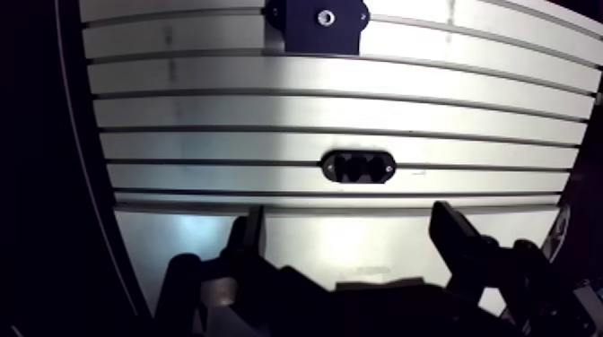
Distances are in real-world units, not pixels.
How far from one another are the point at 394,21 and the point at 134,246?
1.688 feet

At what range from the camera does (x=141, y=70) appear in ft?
1.292

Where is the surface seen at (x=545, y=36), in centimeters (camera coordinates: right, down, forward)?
(36.9, -19.5, 36.5)

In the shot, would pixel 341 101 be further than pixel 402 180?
No

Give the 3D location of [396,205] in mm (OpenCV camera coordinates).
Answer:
(164, 51, 506)

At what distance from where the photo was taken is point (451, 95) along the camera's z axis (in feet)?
1.367

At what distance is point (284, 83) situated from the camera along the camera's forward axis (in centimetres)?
41.0

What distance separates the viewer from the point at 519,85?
40.6 cm

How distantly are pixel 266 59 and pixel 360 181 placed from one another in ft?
0.661

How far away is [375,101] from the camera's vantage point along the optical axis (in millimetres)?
423

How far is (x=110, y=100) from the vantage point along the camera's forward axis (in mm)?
412

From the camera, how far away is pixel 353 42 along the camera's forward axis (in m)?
0.317

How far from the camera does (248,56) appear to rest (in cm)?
39.1

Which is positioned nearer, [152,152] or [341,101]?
[341,101]

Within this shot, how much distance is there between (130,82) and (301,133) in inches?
9.24

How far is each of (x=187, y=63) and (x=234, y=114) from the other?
88 mm

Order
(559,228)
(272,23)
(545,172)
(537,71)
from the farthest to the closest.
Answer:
(559,228) > (545,172) > (537,71) > (272,23)

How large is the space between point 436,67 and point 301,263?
36.3 cm

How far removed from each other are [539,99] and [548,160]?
126mm

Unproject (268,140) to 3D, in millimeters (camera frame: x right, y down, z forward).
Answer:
(-26, -41, 448)

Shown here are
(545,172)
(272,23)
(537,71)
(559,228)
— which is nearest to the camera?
(272,23)

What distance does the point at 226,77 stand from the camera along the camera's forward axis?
404 millimetres

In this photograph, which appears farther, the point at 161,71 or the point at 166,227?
the point at 166,227
